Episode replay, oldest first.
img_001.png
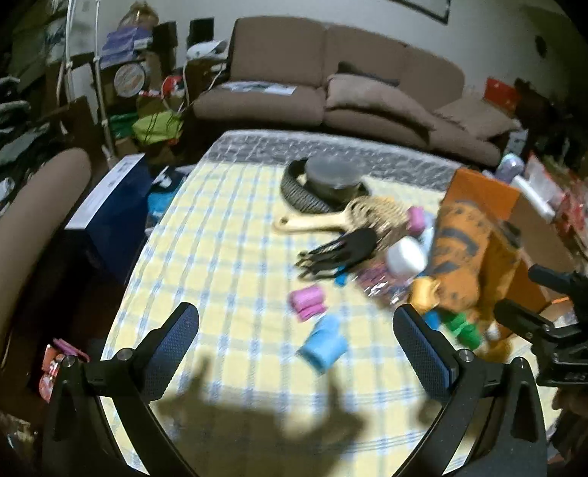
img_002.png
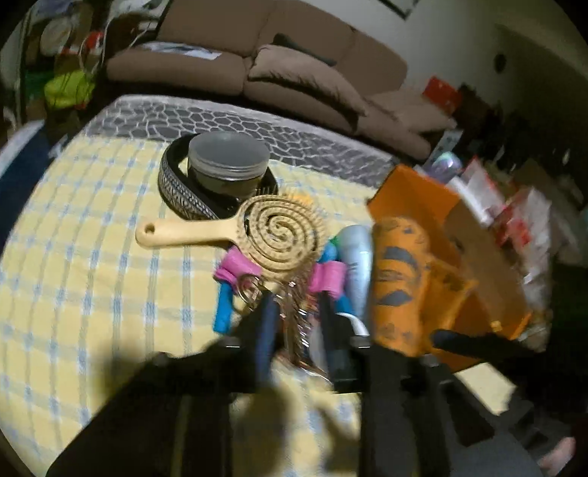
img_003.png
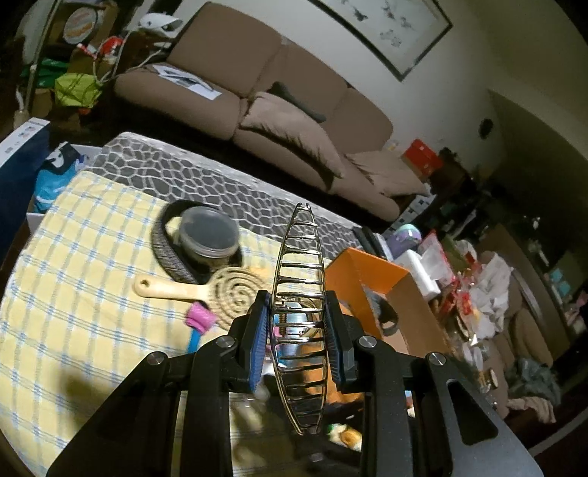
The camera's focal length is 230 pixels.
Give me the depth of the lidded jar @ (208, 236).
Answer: 27.3 centimeters.
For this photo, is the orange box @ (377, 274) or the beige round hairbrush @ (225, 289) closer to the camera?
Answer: The beige round hairbrush.
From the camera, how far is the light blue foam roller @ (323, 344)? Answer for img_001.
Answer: 17.6 centimeters.
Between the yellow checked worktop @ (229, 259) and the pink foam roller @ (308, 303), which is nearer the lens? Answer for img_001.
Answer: The pink foam roller.
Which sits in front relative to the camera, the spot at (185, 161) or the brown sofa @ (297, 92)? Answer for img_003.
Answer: The spot at (185, 161).
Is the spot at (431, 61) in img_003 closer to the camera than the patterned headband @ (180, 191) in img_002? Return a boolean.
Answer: False
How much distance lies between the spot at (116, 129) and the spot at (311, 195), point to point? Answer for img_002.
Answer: 32.0 centimeters.
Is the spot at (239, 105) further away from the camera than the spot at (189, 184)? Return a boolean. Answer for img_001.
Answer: True
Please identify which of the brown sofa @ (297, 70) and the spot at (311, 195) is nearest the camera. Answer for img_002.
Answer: The spot at (311, 195).
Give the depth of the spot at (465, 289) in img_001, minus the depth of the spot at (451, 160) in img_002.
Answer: -44.9 centimeters.
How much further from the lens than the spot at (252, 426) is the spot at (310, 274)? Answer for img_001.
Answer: 11.5 centimeters.
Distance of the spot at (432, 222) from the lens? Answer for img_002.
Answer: 25.2 centimeters.
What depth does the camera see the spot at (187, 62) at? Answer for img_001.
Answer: 78.8 centimeters.
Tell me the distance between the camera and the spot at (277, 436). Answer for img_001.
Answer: 13.5 centimeters.
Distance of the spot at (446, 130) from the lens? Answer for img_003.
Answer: 187.0 centimeters.
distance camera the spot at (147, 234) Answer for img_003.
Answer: 28.2 centimeters.
